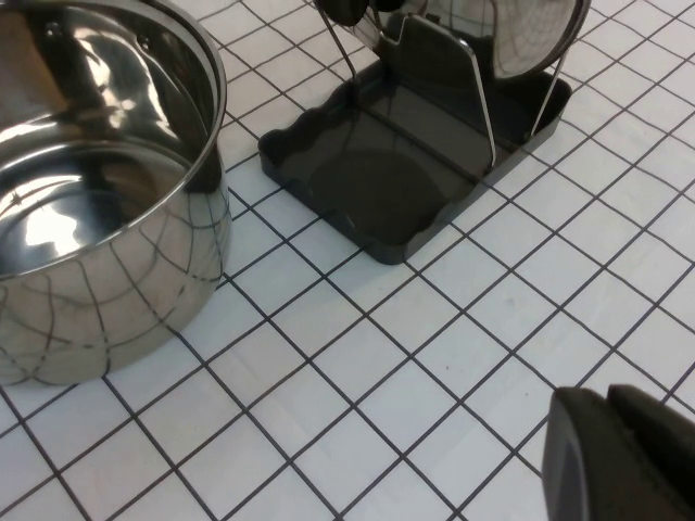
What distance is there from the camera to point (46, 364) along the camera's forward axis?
1.177 feet

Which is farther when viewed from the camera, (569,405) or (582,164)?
(582,164)

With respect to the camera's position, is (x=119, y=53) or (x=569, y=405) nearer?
(x=569, y=405)

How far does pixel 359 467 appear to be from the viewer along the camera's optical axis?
359mm

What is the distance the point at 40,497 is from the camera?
13.70 inches

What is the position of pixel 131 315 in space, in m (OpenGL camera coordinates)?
(-0.117, -0.028, -0.352)

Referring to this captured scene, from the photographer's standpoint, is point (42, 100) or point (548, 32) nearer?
point (548, 32)

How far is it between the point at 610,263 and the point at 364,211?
17.2 centimetres

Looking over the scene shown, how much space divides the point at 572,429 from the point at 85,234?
41.8 centimetres

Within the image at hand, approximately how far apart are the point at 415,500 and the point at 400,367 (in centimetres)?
7.9

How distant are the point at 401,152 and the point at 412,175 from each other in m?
0.025

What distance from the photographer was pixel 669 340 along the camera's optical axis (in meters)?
0.409

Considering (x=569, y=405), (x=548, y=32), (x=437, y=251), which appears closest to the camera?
(x=569, y=405)

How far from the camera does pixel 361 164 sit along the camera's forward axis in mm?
494

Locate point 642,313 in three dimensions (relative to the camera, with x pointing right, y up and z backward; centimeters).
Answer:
(18.8, -3.2, -42.1)

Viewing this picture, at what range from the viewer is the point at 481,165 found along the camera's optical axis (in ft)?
1.623

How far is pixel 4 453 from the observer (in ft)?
1.187

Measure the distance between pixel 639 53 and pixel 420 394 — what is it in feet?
1.271

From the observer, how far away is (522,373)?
395 mm

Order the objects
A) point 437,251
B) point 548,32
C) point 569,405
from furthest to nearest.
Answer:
point 437,251
point 548,32
point 569,405

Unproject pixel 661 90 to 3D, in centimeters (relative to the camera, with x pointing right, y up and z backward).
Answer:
(26.1, 14.4, -54.8)

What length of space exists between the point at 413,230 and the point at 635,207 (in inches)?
6.42

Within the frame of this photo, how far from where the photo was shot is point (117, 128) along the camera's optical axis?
47.4 cm
